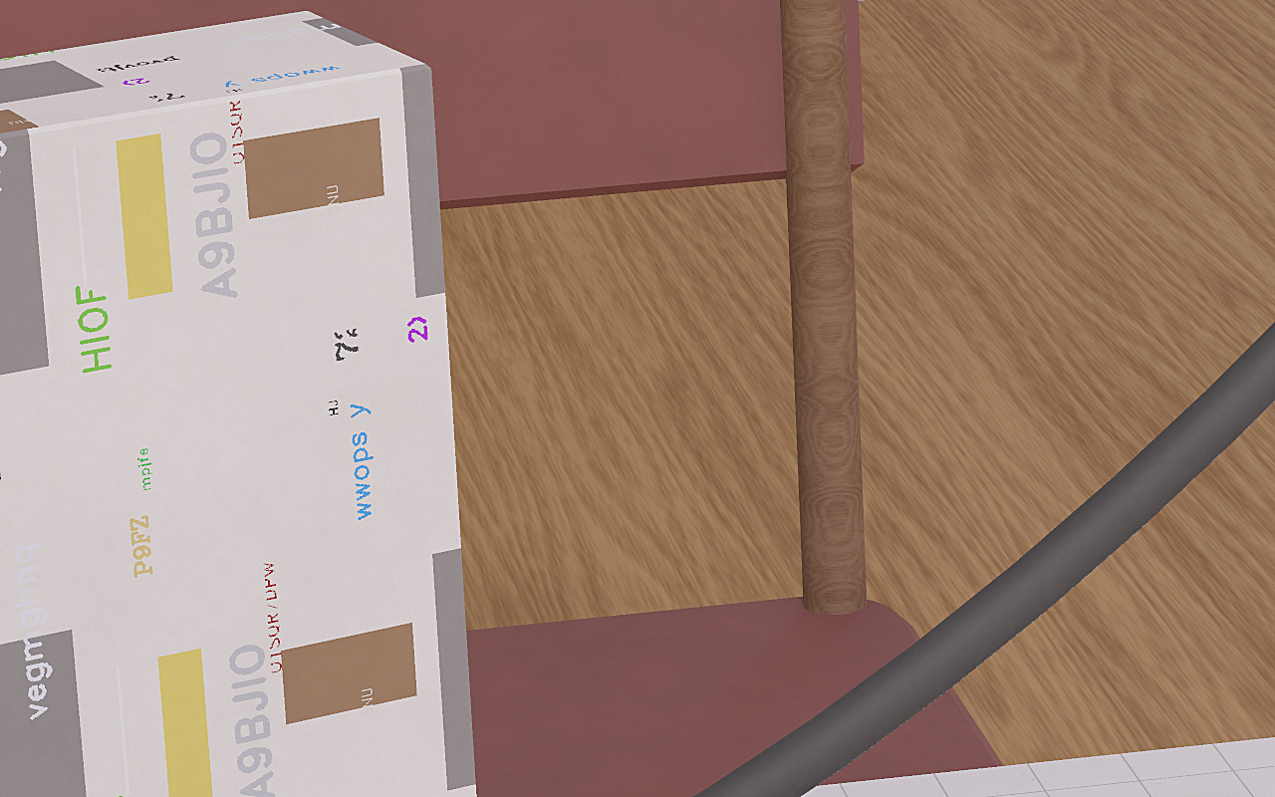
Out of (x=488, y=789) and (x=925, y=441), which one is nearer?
(x=488, y=789)

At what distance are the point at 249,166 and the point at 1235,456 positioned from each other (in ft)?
9.916

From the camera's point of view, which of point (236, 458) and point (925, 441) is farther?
point (925, 441)

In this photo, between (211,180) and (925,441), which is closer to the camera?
(211,180)

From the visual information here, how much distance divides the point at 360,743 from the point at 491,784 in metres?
1.121

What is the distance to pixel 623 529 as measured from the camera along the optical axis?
3776 millimetres

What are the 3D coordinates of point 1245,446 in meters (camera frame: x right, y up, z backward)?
(0.467, -0.037, -3.892)

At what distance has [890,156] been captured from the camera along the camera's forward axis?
4.776 meters

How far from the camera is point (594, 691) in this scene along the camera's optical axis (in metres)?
2.146

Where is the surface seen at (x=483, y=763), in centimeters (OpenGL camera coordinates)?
(-6.3, -14.9, -207.3)

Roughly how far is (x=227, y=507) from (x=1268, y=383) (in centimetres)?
19.6

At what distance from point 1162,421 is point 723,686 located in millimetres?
1858

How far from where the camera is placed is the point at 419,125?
0.908m

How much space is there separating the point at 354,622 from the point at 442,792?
4.0 cm

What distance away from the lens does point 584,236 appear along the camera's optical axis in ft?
14.961

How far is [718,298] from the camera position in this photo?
14.272 feet

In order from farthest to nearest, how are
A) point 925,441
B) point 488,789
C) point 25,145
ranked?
point 925,441 → point 488,789 → point 25,145

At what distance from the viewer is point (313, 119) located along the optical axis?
898mm

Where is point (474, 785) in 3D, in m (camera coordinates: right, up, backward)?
(-0.030, -0.072, -0.947)

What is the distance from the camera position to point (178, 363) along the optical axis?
898 millimetres

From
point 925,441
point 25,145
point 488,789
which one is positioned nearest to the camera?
point 25,145

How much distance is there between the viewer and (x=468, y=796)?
0.947 m

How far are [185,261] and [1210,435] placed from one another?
18.9 centimetres
